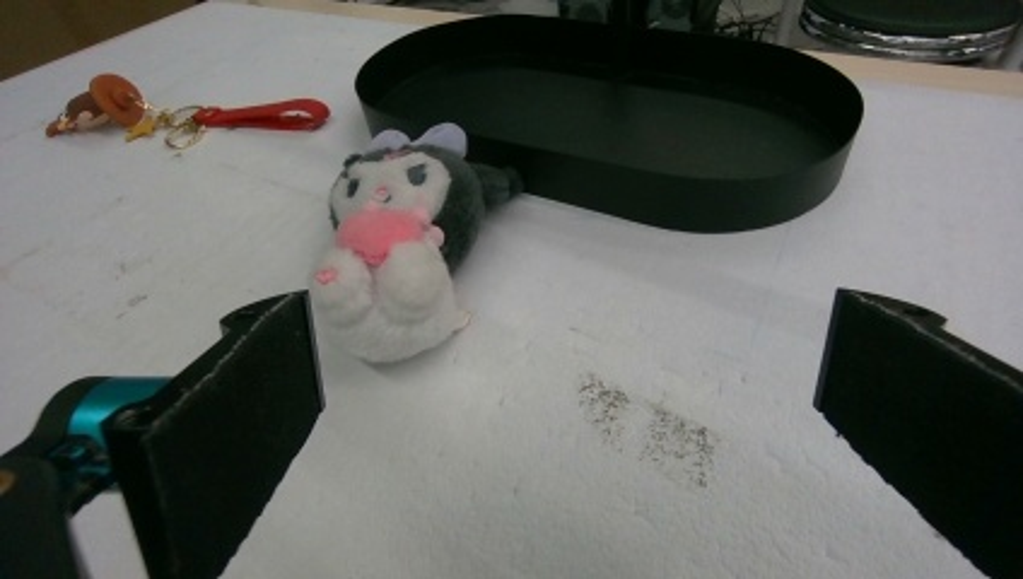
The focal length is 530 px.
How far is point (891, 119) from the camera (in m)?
0.296
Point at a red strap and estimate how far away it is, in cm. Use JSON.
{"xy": [288, 114], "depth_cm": 35.9}
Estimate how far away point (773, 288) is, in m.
0.215
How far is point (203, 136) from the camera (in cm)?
36.7
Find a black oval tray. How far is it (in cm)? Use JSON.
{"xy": [671, 129], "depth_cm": 30.9}
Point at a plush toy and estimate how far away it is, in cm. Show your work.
Location: (413, 196)
Edge pixels: (331, 211), (459, 262)
Apparent size = sqrt((459 - 331)^2 + (262 - 211)^2) = 138 px
Real size ≈ 5.6 cm
Depth = focal length * real size / apparent size = 530 * 5.6 / 138 = 21.5 cm
